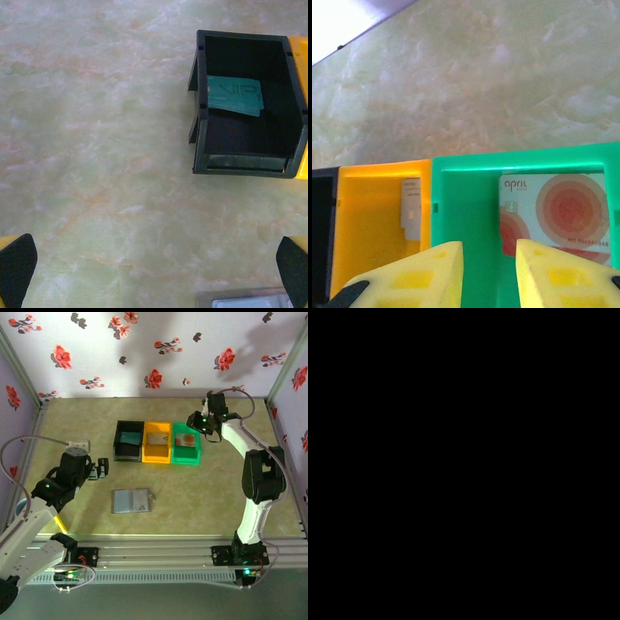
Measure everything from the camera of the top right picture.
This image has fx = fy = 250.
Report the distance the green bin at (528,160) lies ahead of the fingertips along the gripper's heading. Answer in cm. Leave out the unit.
5.6
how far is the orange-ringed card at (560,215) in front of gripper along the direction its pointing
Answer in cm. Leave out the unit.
8.2
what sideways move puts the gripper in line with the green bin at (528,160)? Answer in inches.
0.9 to the right
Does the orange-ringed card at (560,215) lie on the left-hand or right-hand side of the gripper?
right
